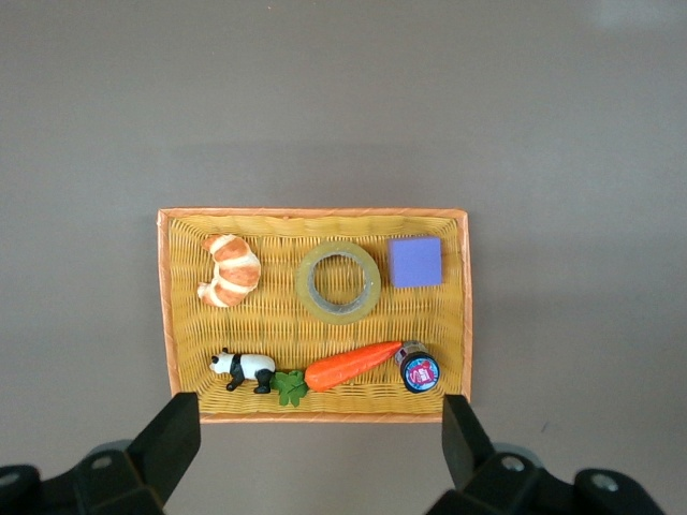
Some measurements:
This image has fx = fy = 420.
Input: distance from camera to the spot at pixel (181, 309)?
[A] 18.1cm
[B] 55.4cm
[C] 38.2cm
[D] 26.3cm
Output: B
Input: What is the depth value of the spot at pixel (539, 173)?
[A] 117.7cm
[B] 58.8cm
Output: B
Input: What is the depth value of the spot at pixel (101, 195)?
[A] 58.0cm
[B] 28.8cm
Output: A
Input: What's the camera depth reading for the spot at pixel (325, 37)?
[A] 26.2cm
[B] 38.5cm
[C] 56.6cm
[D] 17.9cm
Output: C
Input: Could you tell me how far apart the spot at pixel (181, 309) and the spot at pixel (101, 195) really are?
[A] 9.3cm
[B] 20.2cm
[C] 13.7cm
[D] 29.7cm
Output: B
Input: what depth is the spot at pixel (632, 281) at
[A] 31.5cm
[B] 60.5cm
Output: B
